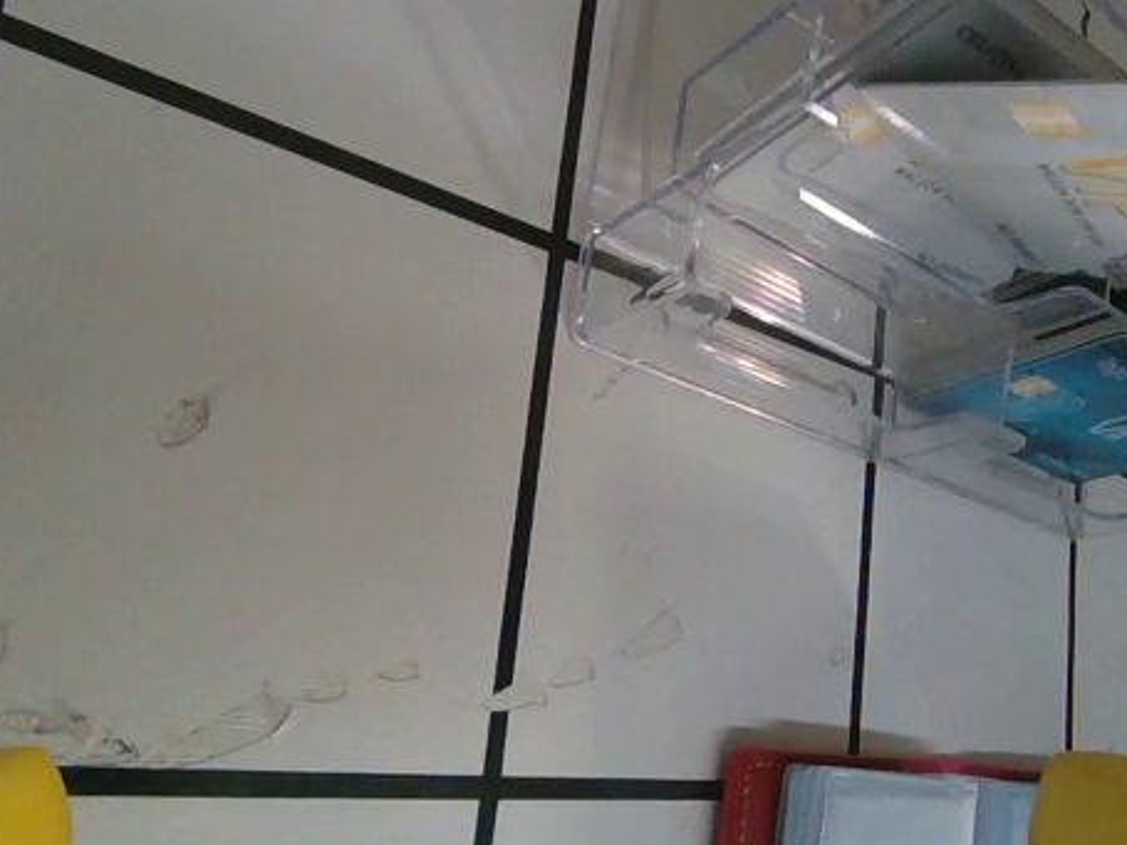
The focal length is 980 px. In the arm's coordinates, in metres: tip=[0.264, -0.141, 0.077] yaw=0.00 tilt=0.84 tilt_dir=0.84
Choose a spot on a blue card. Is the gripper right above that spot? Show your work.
Blue card: at (1096, 400)
Where the gripper would land: (272, 713)
Gap right in the image ~ 0.184 m
Gap up in the image ~ 0.062 m
Image right, in the arm's axes = (cos(yaw), sin(yaw)) = (cos(0.00), sin(0.00)) = (1.000, 0.000)
Image up, in the arm's axes = (-sin(yaw), cos(yaw)) = (0.000, 1.000)
Move = gap right * image right + gap up * image up = 0.184 * (1.000, 0.000) + 0.062 * (0.000, 1.000) = (0.184, 0.062) m
New position = tip + move = (0.264, -0.141) + (0.184, 0.062) = (0.448, -0.079) m
Distance to move = sqrt(0.184**2 + 0.062**2) = 0.194 m
Lined up (within 0.02 m)? 0.194 >= 0.02, so no
